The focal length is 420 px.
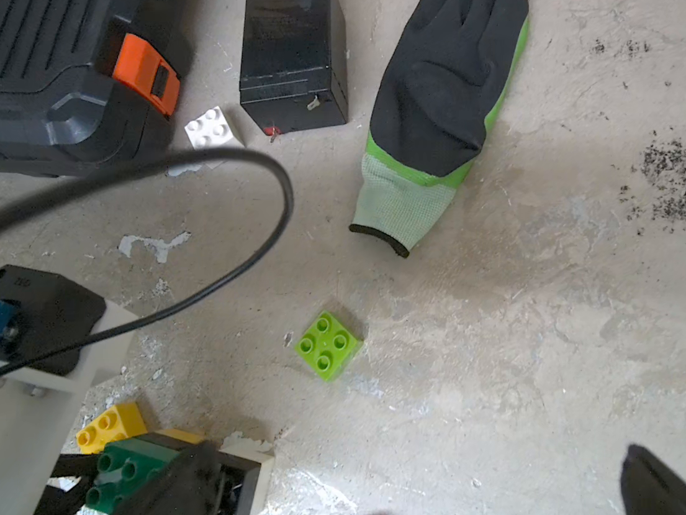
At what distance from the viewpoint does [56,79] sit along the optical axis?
12.55 inches

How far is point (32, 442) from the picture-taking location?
0.562ft

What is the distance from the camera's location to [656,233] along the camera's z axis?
0.848 feet

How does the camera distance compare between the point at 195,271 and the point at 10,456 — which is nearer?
the point at 10,456

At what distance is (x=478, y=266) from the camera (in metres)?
0.29

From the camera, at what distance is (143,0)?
332 mm

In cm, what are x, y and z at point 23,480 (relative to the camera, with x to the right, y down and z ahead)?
(-10.7, 7.0, 16.7)

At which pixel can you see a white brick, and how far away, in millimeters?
(211, 128), 349 millimeters

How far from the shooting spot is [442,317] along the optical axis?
0.945 ft

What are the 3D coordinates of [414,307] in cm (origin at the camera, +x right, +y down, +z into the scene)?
(5.2, 3.3, 29.5)

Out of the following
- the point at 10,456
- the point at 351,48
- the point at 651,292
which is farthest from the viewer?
the point at 351,48

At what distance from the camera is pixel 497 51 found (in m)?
0.30

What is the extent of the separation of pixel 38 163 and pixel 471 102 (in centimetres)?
32.3

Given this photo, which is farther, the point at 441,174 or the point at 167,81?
the point at 167,81

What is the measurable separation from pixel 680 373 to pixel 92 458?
352mm

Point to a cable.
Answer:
[234,156]

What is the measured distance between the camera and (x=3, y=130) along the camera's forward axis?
0.33 metres

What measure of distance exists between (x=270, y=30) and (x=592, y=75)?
0.820 ft

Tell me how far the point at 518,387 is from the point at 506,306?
0.162 feet
